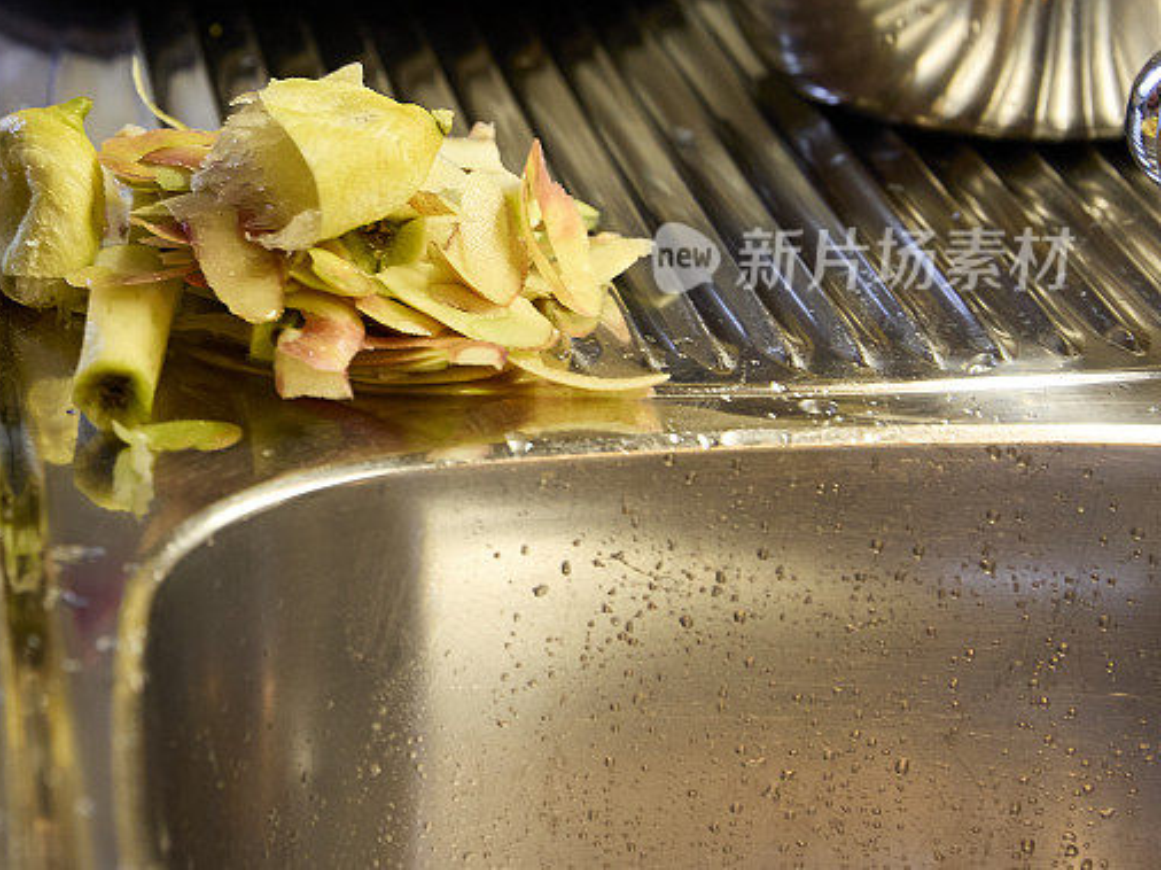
camera depth of the pink tinged peel at <563, 237>: 78.3 cm
the vegetable peelings pile at <297, 251> range from camera: 75.1 cm
the surface at <581, 694> distance from viewpoint: 75.9 cm
